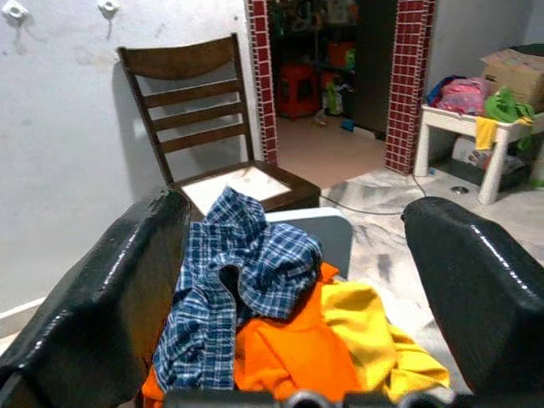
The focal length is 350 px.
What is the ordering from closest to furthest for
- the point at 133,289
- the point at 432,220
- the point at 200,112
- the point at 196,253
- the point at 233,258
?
1. the point at 133,289
2. the point at 432,220
3. the point at 233,258
4. the point at 196,253
5. the point at 200,112

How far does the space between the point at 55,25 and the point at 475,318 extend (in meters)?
1.243

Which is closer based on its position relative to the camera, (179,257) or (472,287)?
(472,287)

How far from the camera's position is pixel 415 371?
0.357 m

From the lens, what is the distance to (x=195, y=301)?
0.399 m

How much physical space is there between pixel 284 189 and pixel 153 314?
3.253 ft

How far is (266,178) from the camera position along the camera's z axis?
3.770ft

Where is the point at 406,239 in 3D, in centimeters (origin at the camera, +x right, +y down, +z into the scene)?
(4.1, 1.1, 10.4)

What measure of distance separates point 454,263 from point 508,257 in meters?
0.013

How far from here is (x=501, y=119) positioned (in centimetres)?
145.1

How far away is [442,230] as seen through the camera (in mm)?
82

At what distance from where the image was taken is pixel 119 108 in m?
1.123

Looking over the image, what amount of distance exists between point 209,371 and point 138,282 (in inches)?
13.06

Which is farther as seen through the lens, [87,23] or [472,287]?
[87,23]

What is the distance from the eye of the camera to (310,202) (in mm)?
1036

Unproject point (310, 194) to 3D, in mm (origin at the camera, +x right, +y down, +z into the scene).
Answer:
(113, -25, 1028)

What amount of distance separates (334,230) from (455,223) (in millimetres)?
485

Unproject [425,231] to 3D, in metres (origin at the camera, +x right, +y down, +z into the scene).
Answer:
(0.040, 0.008, 0.091)

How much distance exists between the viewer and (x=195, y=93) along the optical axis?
1183mm

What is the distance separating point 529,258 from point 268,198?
3.163ft

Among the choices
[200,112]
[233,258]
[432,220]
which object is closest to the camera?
[432,220]

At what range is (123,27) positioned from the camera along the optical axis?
1.056m
